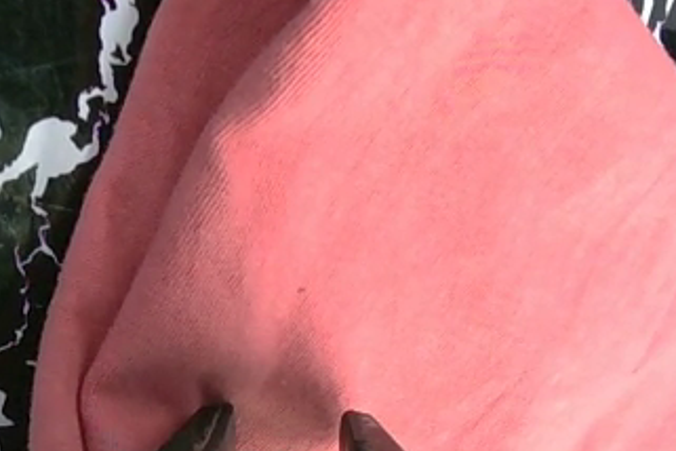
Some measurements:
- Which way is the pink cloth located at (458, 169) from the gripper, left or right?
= right
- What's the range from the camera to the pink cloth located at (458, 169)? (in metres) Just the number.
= 0.16
